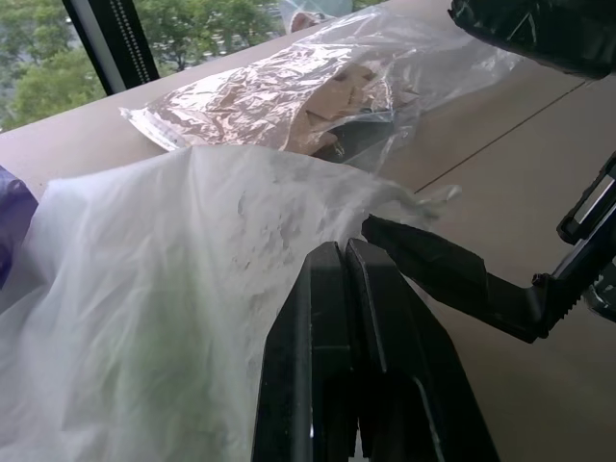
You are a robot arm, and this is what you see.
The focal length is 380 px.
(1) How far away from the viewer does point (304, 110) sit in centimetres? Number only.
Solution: 32.1
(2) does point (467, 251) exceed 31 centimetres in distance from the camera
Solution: No.
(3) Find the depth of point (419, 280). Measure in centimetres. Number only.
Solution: 13.4
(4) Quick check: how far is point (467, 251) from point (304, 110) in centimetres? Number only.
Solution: 22.0
